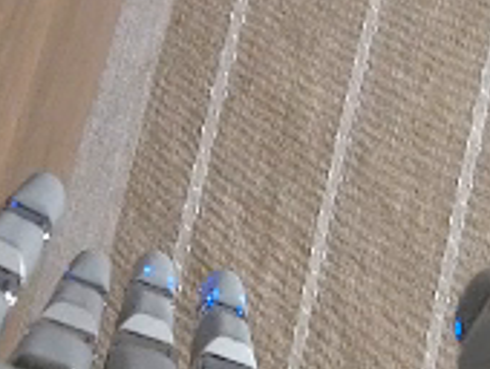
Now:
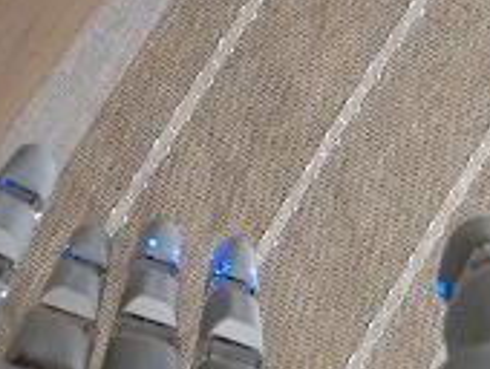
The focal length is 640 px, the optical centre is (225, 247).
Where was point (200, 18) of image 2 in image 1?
[186, 76]
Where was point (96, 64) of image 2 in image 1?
[107, 155]
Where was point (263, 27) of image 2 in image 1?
[246, 61]
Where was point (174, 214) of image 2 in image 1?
[223, 264]
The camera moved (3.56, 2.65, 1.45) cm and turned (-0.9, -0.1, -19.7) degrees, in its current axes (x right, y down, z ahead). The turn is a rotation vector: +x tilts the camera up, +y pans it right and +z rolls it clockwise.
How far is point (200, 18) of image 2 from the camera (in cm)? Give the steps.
Same point in image 1: (186, 76)
Lens distortion: small, but non-square pixels can throw off triangulation
Depth by eye ≈ 50.2 cm
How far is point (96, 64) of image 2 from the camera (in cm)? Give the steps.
Same point in image 1: (107, 155)
Lens distortion: small, but non-square pixels can throw off triangulation
Depth by eye ≈ 49.3 cm
